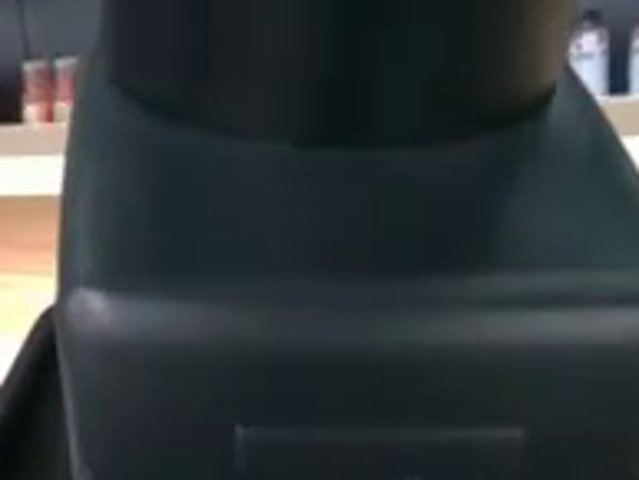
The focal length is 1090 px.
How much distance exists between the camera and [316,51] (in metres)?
0.065

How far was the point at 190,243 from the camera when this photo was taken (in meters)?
0.061

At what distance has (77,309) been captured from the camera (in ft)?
0.193

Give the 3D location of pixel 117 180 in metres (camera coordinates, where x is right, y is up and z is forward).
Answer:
(-0.012, 0.004, 0.066)

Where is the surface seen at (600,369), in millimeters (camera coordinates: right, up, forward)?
(15, -7, 61)

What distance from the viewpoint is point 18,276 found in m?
0.639

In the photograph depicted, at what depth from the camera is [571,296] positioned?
0.200 feet

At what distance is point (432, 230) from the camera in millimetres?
64

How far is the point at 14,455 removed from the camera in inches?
3.70

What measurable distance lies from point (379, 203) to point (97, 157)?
0.018m

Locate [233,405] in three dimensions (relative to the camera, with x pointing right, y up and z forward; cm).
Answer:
(-0.5, -0.9, 6.0)

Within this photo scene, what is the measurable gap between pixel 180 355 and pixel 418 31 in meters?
0.023

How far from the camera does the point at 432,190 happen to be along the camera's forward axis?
0.218 ft

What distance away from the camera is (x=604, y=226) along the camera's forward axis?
0.065 m
